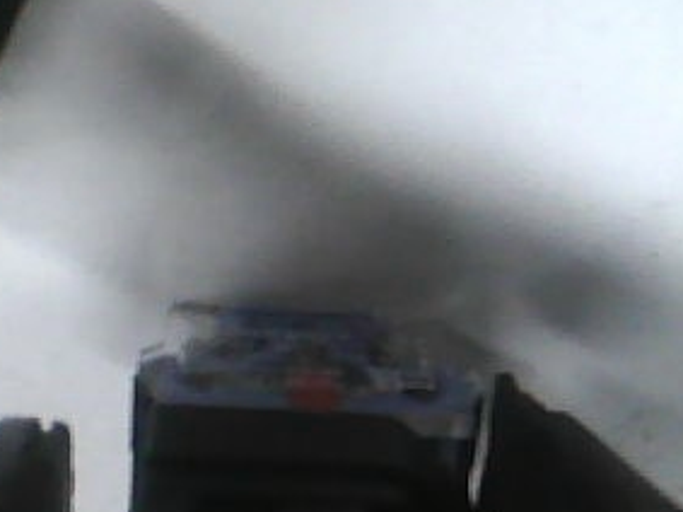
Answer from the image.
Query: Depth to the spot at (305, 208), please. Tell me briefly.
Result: From where the picture was taken, the spot at (305, 208) is about 13.5 centimetres away.
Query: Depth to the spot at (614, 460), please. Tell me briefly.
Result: From where the picture was taken, the spot at (614, 460) is about 11.2 centimetres away.
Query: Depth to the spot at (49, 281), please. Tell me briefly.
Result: From where the picture was taken, the spot at (49, 281) is about 13.6 centimetres away.
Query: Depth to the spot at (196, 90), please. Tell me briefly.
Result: From where the picture was taken, the spot at (196, 90) is about 12.9 centimetres away.
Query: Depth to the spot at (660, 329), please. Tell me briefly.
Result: From where the picture was taken, the spot at (660, 329) is about 14.5 centimetres away.
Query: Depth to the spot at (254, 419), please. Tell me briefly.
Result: From where the picture was taken, the spot at (254, 419) is about 11.0 centimetres away.
